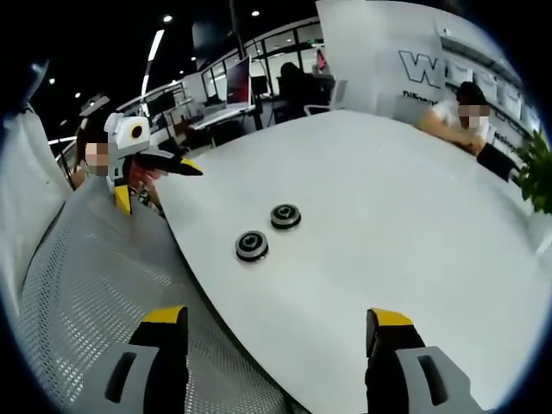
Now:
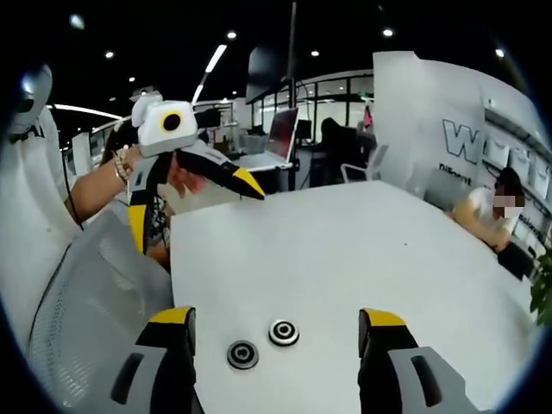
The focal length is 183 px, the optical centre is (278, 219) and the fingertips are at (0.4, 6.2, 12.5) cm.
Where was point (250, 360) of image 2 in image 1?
[258, 247]
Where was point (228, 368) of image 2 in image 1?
[239, 265]
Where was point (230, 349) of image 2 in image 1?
[238, 241]
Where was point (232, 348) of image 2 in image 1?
[240, 240]
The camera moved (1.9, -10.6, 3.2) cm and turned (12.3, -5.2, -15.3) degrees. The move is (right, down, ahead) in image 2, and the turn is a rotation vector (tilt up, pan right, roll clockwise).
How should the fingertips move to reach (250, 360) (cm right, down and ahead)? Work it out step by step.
In image 1: (258, 247)
Lens distortion: too large to triangulate
Estimated depth ≈ 18.1 cm
Right of the camera ≈ -3.6 cm
Down from the camera ≈ 18.1 cm
From the fingertips = (right, down, depth) - fingertips = (-3.6, 18.1, 18.1) - (0.4, 6.2, 12.5) = (-4.0, 11.9, 5.6) cm
Is that point where the fingertips would close? no
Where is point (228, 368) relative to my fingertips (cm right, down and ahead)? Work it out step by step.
In image 1: (239, 265)
Lens distortion: too large to triangulate
Estimated depth ≈ 17.9 cm
Right of the camera ≈ -6.8 cm
Down from the camera ≈ 20.2 cm
From the fingertips = (right, down, depth) - fingertips = (-6.8, 20.2, 17.9) - (0.4, 6.2, 12.5) = (-7.2, 14.0, 5.4) cm
Is that point where the fingertips would close? no
